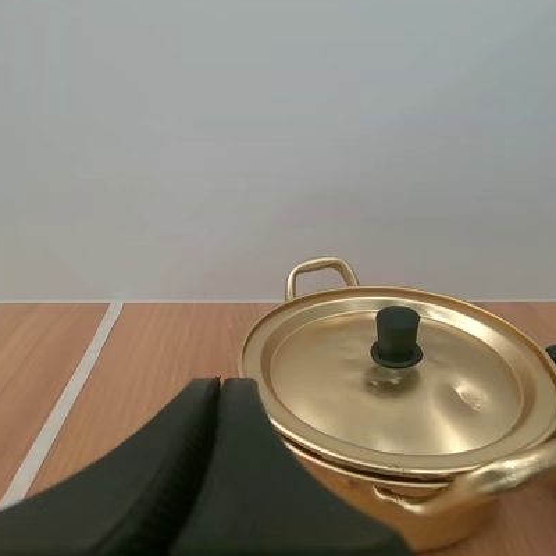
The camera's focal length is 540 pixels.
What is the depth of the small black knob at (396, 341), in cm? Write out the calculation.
True size ≈ 3.2 cm
Endpoints: (396, 306), (396, 367)
Apparent size = 367 - 306 = 61 px
Distance from the camera = focal length × true size / apparent size = 540 × 3.2 / 61 = 28.3 cm
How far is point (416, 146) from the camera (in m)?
0.443
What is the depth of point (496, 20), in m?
0.400
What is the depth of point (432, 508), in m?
0.218
